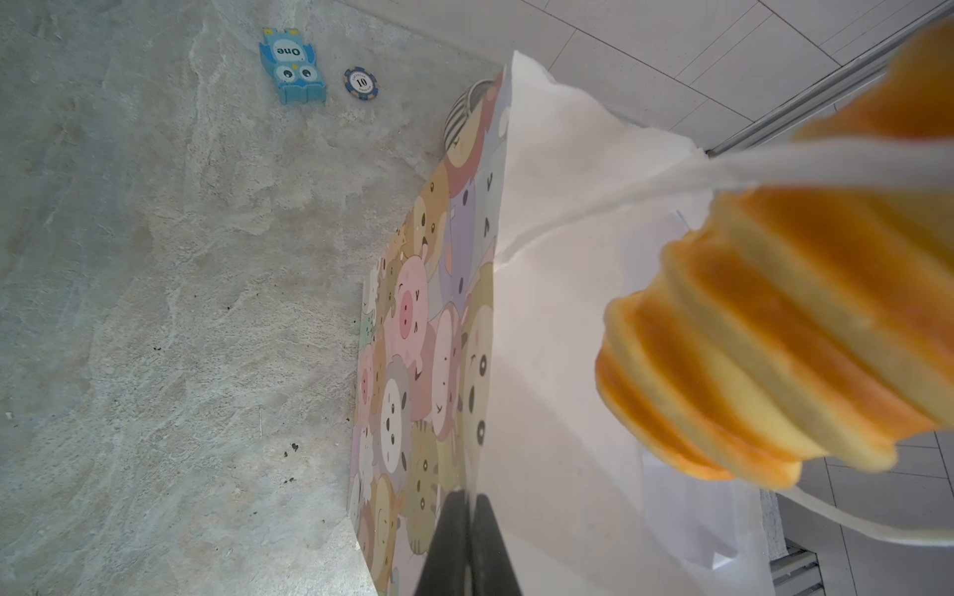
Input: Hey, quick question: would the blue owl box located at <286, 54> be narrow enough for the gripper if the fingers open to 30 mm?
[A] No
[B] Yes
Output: [A] No
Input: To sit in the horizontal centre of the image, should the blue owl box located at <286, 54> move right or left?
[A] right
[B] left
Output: [A] right
